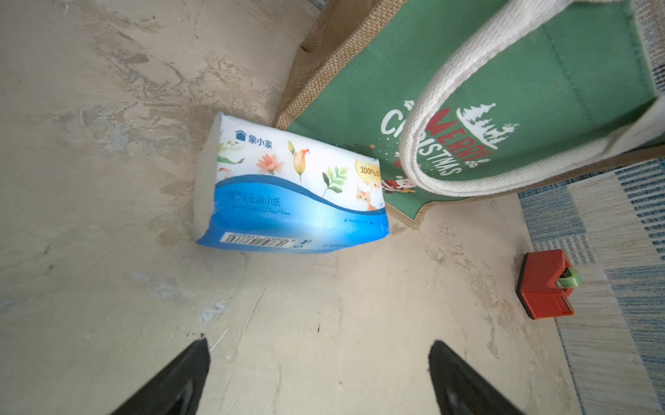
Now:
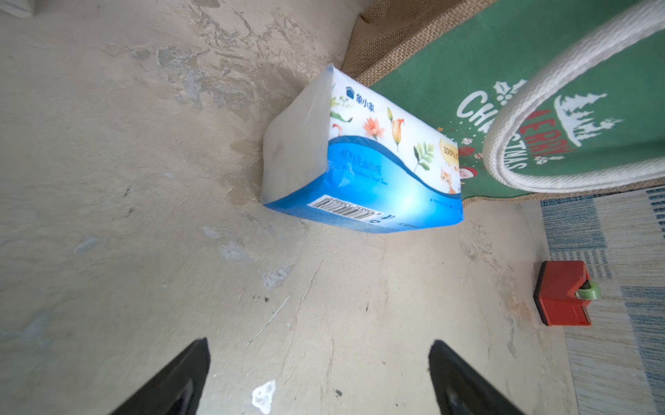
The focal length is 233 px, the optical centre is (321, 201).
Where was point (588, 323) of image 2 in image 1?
[571, 312]
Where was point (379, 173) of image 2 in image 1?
[278, 205]
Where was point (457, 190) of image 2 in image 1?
[379, 206]
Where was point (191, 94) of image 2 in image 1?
[117, 147]
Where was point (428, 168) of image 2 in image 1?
[340, 190]
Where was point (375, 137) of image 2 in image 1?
[272, 172]
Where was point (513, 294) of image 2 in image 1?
[492, 292]
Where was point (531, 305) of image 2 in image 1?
[514, 300]
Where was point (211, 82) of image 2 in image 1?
[140, 132]
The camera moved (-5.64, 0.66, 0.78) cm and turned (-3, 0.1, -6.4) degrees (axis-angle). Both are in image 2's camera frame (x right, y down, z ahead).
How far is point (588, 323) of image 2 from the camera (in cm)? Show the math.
Same point in image 1: (571, 312)
Lens distortion: small, but non-square pixels can throw off triangulation
Depth by eye ≈ 40.9 cm
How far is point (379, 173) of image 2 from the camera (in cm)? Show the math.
Same point in image 1: (278, 205)
Lens distortion: small
With the camera's turn undone = (278, 205) rotated by (3, -0.1, 6.4) degrees = (278, 188)
Disparity in x = 278 - 379 = -101 px
Pixels from centre = 278 - 321 = -43 px
Depth = (focal length · move right - pixels from centre · move ahead) / disparity = (233 · (-5.64) - (-43) · 0.78) / (-101) = (-1314.12 - (-33.54)) / (-101) = -1280.58 / (-101) = 12.7 cm
